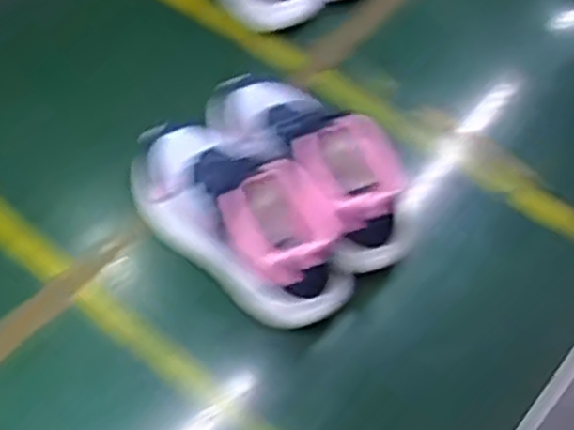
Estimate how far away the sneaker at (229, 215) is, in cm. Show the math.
Opposite edges: (144, 133), (345, 303)
True size across the view ≈ 23.6 cm
Size in the image = sqrt((345 - 144)^2 + (303 - 133)^2) = 263 px
Focal length ≈ 750 px
Distance = focal length * true size / size in the image = 750 * 23.6 / 263 = 67.3 cm
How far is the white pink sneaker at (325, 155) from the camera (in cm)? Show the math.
Opposite edges: (226, 80), (399, 262)
True size across the view ≈ 23.3 cm
Size in the image = sqrt((399 - 226)^2 + (262 - 80)^2) = 251 px
Distance = focal length * true size / size in the image = 750 * 23.3 / 251 = 69.6 cm
